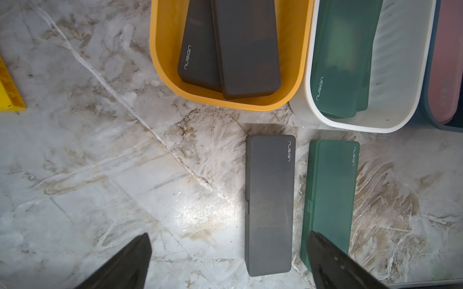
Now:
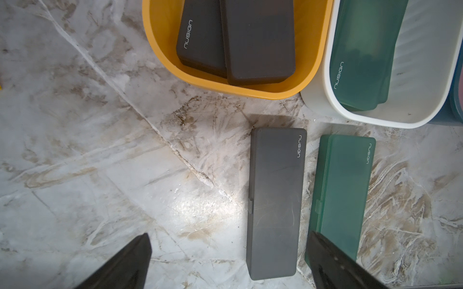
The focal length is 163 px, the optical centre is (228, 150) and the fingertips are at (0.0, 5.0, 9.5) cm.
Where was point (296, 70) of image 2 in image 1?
[281, 85]
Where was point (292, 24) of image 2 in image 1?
[276, 46]
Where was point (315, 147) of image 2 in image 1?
[305, 152]
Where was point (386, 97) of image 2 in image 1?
[366, 105]
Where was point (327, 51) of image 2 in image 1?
[307, 68]
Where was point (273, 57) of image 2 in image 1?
[261, 75]
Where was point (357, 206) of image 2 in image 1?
[345, 205]
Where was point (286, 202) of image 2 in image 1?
[279, 203]
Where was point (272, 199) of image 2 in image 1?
[266, 199]
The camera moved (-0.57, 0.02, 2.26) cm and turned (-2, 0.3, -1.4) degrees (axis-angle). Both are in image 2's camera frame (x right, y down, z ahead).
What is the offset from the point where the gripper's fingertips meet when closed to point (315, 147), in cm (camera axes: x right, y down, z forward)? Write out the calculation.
Match in image 1: (305, 152)
Lens distortion: small
With the camera's turn undone = (305, 152) rotated by (2, -0.3, 1.4) degrees = (304, 148)
Parallax in x = 304 - 315 = -11 px
Pixels from centre = 304 - 228 = 76 px
Depth = (focal length · move right - pixels from centre · move ahead) / parallax = (163 · (-0.57) - 76 · 2.26) / (-11) = (-92.91 - 171.76) / (-11) = -264.67 / (-11) = 24.1 cm
Right of the camera = (x - centre x) · depth / focal length = (315 - 228) · 24.1 / 163 = 12.9 cm
Down from the camera = (y - centre y) · depth / focal length = (147 - 150) · 24.1 / 163 = -0.4 cm
Offset = (right, down, depth) - fingertips = (12.9, -0.4, 24.1) - (0.0, 5.0, 9.5) = (12.9, -5.4, 14.6) cm
Would the fingertips close on that exact spot? no
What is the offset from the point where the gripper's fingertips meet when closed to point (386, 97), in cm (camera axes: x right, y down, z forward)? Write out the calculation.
Match in image 1: (366, 105)
Lens distortion: small
With the camera's turn undone = (366, 105) rotated by (2, -0.3, 1.4) degrees = (367, 102)
Parallax in x = 367 - 386 = -19 px
Pixels from centre = 367 - 228 = 139 px
Depth = (focal length · move right - pixels from centre · move ahead) / parallax = (163 · (-0.57) - 139 · 2.26) / (-19) = (-92.91 - 314.14) / (-19) = -407.05 / (-19) = 21.4 cm
Right of the camera ≈ 20.8 cm
Down from the camera ≈ -6.6 cm
Offset = (right, down, depth) - fingertips = (20.8, -6.6, 21.4) - (0.0, 5.0, 9.5) = (20.8, -11.6, 11.9) cm
Would the fingertips close on that exact spot? no
